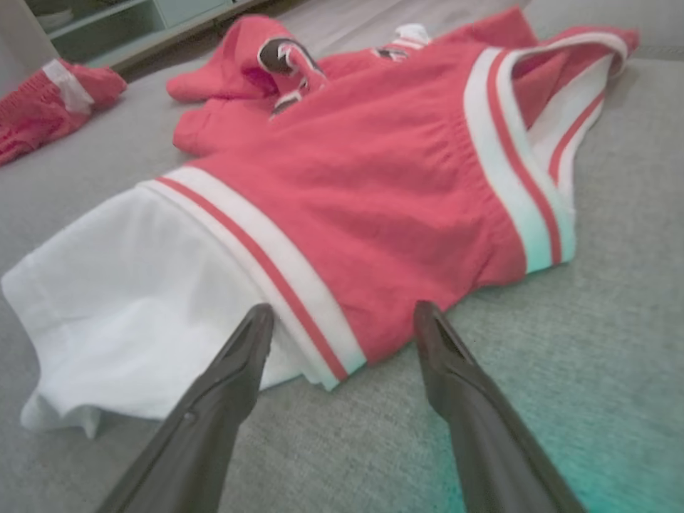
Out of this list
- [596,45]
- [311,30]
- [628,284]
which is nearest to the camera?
[628,284]

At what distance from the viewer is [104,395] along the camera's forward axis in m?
0.108

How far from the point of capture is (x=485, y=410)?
6.7 cm

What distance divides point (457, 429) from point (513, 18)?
185mm

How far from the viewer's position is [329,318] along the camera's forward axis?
0.331 feet

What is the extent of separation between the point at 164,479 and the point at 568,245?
12.0 centimetres

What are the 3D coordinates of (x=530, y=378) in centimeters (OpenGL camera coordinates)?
(5.0, -3.2, -9.0)

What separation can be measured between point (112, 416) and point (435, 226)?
0.414 feet

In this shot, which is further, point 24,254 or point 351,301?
point 24,254

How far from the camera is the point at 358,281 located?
0.108 meters

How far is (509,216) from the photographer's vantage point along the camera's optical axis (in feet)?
0.352

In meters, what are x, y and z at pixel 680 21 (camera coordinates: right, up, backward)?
(0.331, 0.231, -0.342)

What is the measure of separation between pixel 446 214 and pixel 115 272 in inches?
5.07

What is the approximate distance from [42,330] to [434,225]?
15.8 cm

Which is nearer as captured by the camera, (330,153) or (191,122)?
(330,153)

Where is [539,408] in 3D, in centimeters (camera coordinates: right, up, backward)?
(4.9, -3.8, -8.5)

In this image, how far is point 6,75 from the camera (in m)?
1.562

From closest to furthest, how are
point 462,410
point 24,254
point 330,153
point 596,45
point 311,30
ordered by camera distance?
point 462,410 → point 330,153 → point 596,45 → point 24,254 → point 311,30

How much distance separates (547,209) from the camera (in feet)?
0.352

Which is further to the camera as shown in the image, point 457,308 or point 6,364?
point 6,364

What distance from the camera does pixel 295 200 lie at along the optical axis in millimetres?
120

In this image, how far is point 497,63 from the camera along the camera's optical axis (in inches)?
5.56

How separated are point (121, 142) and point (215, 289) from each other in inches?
8.74
